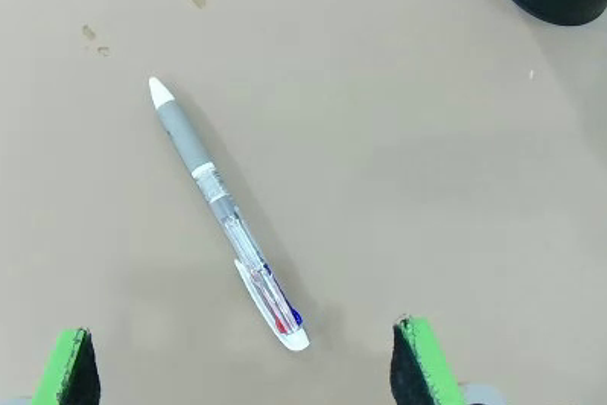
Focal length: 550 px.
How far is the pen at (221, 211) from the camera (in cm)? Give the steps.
True size: about 13.9 cm
Opposite edges: (149, 82), (299, 348)
Size in pixels = sqrt((299 - 149)^2 + (348 - 82)^2) = 305 px
Depth = focal length * true size / size in pixels = 550 * 13.9 / 305 = 25.1 cm
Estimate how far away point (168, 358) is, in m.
0.247
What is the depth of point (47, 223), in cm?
26.2
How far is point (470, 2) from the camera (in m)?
0.245
